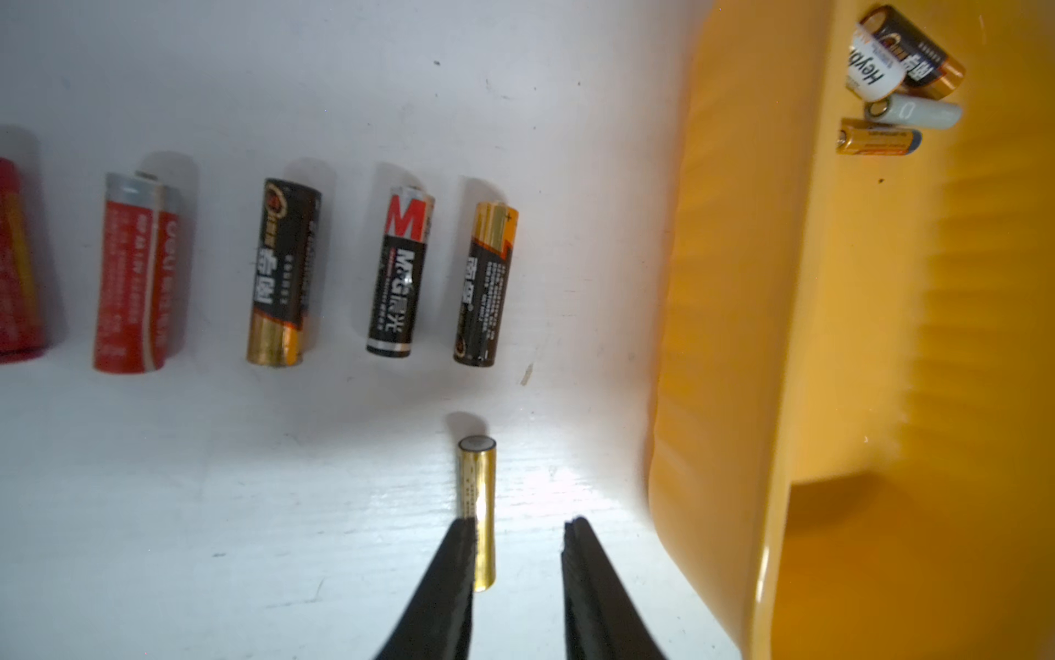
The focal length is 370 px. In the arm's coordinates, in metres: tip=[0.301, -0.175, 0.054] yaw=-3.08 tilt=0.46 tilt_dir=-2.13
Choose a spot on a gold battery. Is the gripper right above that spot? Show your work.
Gold battery: pixel (477, 503)
Where the gripper would land: (497, 475)
Gap right in the picture ≈ -0.006 m
Gap up in the picture ≈ -0.008 m
Picture right, in the arm's axes = (cos(yaw), sin(yaw)) = (cos(-3.08), sin(-3.08)) = (-0.998, -0.062)
Picture up, in the arm's axes = (-sin(yaw), cos(yaw)) = (0.062, -0.998)
Move = gap right × picture right + gap up × picture up = -0.006 × (-0.998, -0.062) + (-0.008) × (0.062, -0.998) = (0.005, 0.008) m
Goal = tip + move = (0.301, -0.175) + (0.005, 0.008) = (0.306, -0.167) m
Distance to move = √(0.005² + 0.008²) = 0.009 m
Lined up (within 0.02 m)? 0.009 < 0.02, so yes
